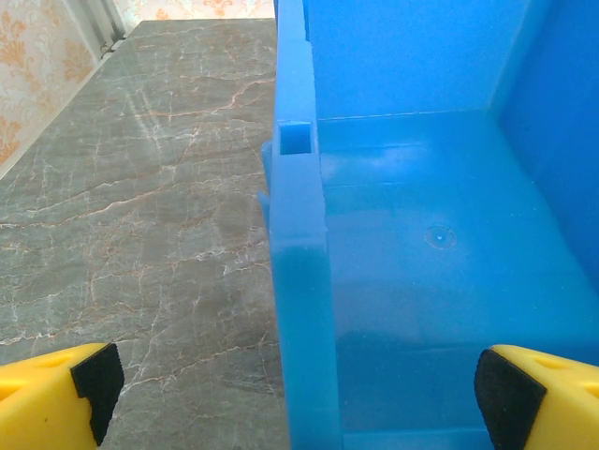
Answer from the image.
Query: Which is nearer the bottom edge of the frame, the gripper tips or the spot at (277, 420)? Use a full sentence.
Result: The spot at (277, 420) is nearer the bottom of the frame than the gripper tips.
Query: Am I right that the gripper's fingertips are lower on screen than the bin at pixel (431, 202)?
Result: Yes.
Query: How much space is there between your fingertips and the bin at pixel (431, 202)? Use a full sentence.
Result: Distance from the claw tips to the bin is estimated at 15.0 cm.
